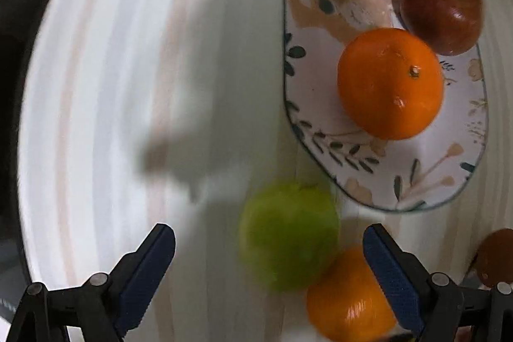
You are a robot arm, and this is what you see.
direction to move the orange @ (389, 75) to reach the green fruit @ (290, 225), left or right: left
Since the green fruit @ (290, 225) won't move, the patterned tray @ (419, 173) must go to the left in the image to meet it.
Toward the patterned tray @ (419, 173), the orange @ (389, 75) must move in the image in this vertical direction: down.
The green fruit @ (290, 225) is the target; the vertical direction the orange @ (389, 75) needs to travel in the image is down.
